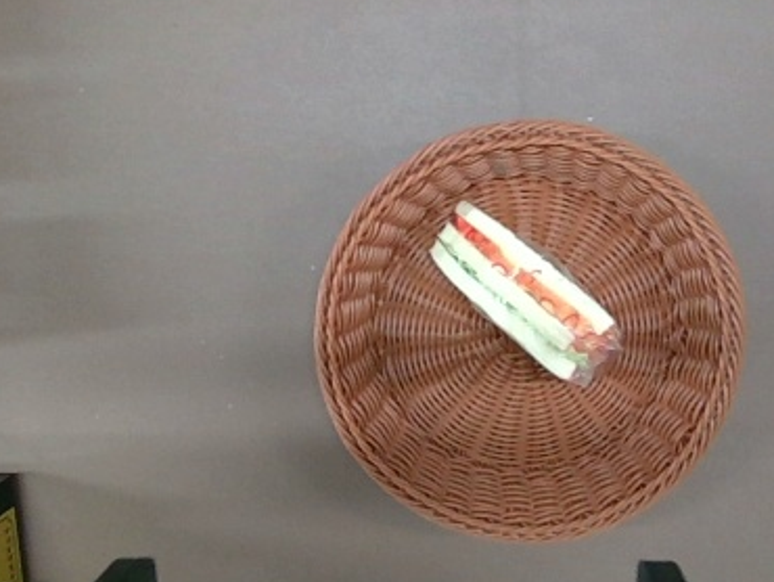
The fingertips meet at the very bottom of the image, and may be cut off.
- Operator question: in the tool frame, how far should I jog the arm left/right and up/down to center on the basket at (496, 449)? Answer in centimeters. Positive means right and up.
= (+3.9, -12.2)
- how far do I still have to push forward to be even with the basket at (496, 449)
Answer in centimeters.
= 42.9
